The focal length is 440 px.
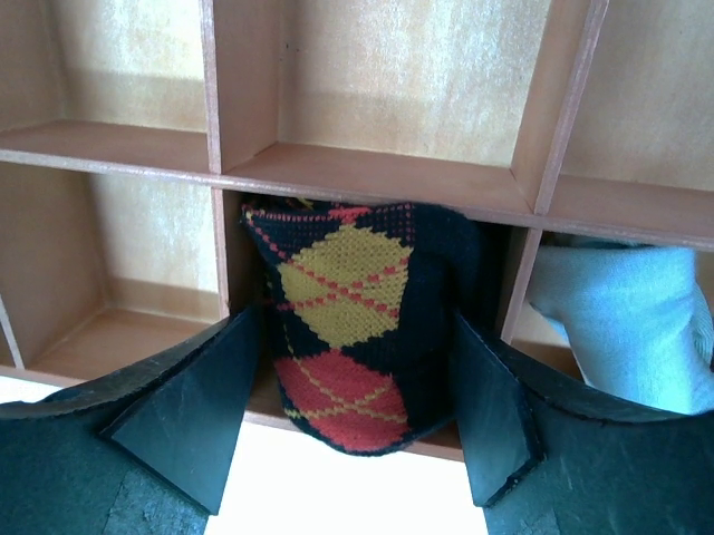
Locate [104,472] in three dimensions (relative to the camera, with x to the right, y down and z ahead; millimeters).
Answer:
(-40, 32, 66)

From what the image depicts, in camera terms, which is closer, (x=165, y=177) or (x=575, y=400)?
(x=575, y=400)

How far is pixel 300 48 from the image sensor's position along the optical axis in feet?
0.455

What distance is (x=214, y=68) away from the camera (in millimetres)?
108

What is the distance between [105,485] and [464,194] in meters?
0.101

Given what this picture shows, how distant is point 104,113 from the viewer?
15.6 centimetres

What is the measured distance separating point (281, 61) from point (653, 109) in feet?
0.383

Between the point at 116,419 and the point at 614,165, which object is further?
the point at 614,165

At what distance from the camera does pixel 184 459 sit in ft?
0.308

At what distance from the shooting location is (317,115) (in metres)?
0.147

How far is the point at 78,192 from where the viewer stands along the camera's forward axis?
16.8cm

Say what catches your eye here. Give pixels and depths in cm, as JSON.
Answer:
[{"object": "pale blue sock", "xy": [625, 318], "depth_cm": 12.7}, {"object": "argyle sock", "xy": [357, 323], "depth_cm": 11.5}, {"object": "wooden tray", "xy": [368, 178], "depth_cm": 12.4}]

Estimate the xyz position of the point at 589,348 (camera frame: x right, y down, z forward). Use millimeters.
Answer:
(70, 26, 136)

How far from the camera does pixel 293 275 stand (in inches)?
4.57

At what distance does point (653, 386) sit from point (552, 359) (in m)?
0.045

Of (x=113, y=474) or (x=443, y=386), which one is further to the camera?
(x=443, y=386)

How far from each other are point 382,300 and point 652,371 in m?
0.088

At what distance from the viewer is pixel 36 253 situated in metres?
0.155
